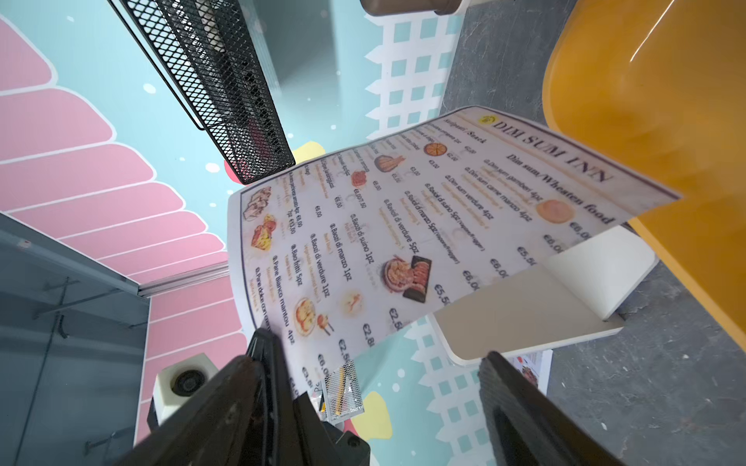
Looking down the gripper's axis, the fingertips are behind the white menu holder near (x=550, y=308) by 172 mm.
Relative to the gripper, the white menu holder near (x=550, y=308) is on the right.
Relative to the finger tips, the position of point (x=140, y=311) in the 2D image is higher.
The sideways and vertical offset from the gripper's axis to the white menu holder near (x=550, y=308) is 213 mm to the right and 128 mm down.
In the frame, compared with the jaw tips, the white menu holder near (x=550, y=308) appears higher.
